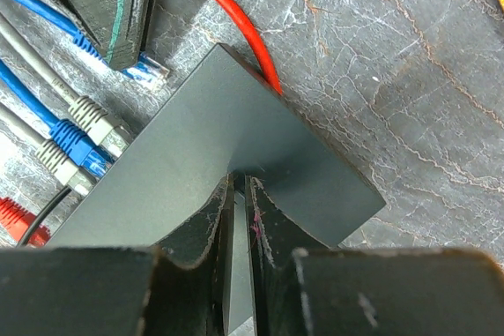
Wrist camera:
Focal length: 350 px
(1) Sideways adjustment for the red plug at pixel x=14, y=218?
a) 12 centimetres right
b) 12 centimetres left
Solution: b) 12 centimetres left
